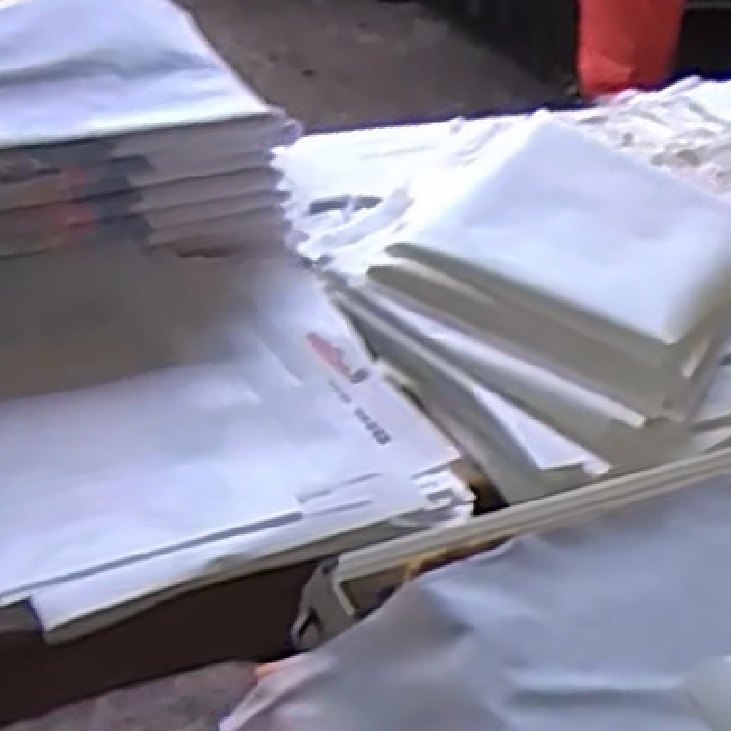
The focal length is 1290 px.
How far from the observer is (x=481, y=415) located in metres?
1.131

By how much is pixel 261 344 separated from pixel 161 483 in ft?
0.604

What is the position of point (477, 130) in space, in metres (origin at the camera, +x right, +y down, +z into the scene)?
(0.129, -0.275, 1.534)

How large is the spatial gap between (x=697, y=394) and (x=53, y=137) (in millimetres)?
624

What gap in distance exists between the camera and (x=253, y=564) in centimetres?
93.6

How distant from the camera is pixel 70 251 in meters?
1.186

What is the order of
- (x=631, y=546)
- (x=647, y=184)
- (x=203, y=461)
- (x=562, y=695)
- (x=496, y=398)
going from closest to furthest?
(x=562, y=695) → (x=631, y=546) → (x=203, y=461) → (x=496, y=398) → (x=647, y=184)

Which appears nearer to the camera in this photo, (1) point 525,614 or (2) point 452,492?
(1) point 525,614

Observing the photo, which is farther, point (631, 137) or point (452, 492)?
point (631, 137)

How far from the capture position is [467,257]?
1.254 meters

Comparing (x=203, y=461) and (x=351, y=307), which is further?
(x=351, y=307)

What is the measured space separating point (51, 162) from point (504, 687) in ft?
2.263

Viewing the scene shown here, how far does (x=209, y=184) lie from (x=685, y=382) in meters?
0.473

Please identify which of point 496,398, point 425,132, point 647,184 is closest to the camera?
point 496,398

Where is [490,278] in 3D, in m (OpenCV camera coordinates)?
(0.117, -0.082, 1.237)

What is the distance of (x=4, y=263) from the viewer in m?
1.168

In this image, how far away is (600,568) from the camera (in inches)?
29.84

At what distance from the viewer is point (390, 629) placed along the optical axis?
0.726m

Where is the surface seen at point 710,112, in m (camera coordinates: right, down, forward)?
(0.466, -0.343, 1.813)

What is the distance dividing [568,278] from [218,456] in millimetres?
397

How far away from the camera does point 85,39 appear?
4.312 ft

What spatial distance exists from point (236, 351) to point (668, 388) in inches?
14.62

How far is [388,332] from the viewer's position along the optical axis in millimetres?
1200
